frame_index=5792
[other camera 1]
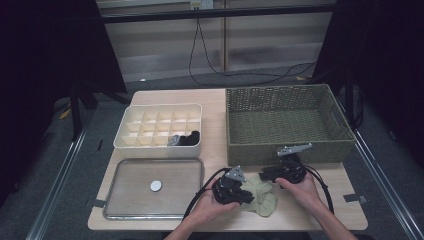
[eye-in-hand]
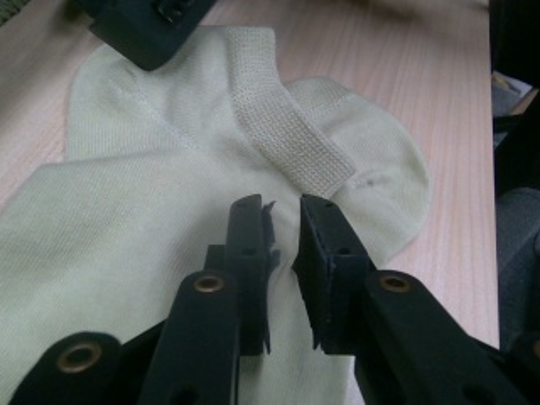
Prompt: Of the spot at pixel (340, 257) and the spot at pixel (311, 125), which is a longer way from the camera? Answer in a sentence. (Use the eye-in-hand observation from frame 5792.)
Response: Comparing the spot at pixel (340, 257) with the spot at pixel (311, 125), the object at greater depth is the spot at pixel (311, 125).

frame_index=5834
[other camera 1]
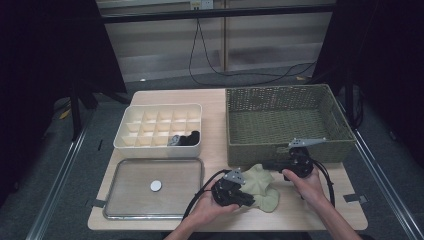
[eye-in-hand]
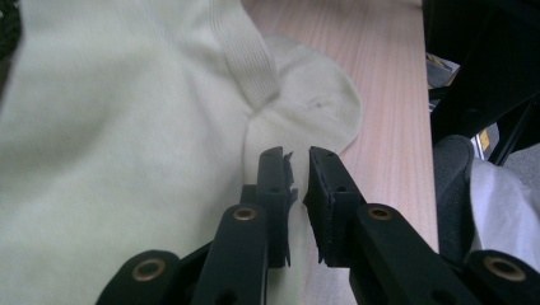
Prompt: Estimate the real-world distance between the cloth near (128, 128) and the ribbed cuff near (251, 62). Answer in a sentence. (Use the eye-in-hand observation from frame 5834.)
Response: Measured point to point, the cloth near (128, 128) and the ribbed cuff near (251, 62) are 6.6 cm apart.

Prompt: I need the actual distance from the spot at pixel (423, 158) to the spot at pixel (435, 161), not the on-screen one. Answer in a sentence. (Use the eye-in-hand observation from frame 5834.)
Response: From the spot at pixel (423, 158) to the spot at pixel (435, 161) it is 7.9 cm.

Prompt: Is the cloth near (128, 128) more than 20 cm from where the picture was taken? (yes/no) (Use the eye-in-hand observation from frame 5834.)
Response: No.

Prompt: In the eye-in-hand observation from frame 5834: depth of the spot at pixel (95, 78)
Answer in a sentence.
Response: From the lens, the spot at pixel (95, 78) is about 10.1 cm away.

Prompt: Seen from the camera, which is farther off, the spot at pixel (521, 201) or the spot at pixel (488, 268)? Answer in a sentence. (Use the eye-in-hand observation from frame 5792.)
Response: Of the spot at pixel (521, 201) and the spot at pixel (488, 268), the more remote from the camera is the spot at pixel (521, 201).

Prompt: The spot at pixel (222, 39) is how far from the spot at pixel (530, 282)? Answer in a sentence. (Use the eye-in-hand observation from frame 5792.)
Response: Going straight from the spot at pixel (530, 282) to the spot at pixel (222, 39) covers 21.1 cm.

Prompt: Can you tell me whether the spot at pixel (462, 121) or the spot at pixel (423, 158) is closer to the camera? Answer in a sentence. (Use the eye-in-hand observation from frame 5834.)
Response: The nearer to the camera, of the spot at pixel (462, 121) and the spot at pixel (423, 158), is the spot at pixel (423, 158).

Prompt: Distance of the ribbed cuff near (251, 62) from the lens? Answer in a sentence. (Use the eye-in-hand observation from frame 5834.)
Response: The ribbed cuff near (251, 62) sits 13.3 cm from the camera.

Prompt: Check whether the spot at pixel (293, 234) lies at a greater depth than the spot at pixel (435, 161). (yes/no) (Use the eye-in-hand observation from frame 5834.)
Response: No.

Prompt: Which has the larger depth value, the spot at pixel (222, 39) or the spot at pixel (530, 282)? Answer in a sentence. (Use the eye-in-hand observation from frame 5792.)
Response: Between the spot at pixel (222, 39) and the spot at pixel (530, 282), the greater distance from the camera belongs to the spot at pixel (530, 282).

